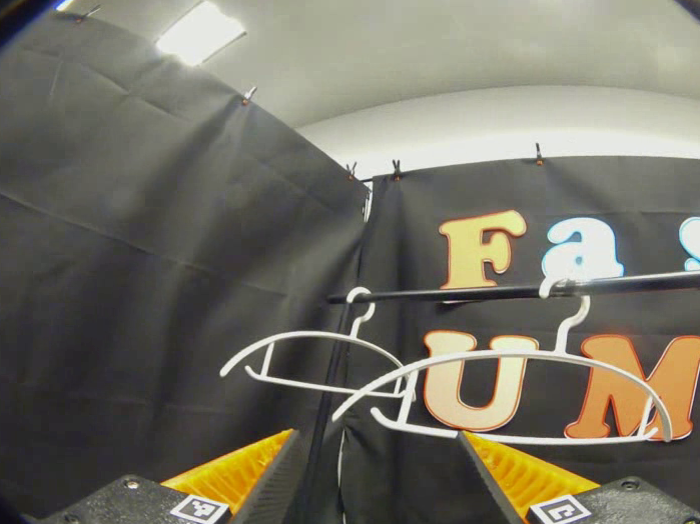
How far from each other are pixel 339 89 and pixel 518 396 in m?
2.942

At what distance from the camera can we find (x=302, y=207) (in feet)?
3.452

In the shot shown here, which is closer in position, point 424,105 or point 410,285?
point 410,285

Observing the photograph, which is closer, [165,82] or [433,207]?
[165,82]

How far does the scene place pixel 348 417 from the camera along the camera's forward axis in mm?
980

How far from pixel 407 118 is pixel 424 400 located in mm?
2551

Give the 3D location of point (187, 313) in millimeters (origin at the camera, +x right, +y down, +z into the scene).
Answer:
(-388, 130, 682)

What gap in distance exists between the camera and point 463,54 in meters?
1.900

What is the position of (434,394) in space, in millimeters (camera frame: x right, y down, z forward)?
(224, 410, 781)

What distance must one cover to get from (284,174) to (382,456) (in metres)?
1.112

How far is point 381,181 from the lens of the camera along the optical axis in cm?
133.7

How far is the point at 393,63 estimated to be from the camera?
2.159 meters

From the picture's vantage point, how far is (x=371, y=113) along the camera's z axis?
2.832 metres

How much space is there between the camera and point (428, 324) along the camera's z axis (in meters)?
0.892

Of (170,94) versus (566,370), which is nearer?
(566,370)

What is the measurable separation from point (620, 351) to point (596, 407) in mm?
159

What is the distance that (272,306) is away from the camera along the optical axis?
34.15 inches
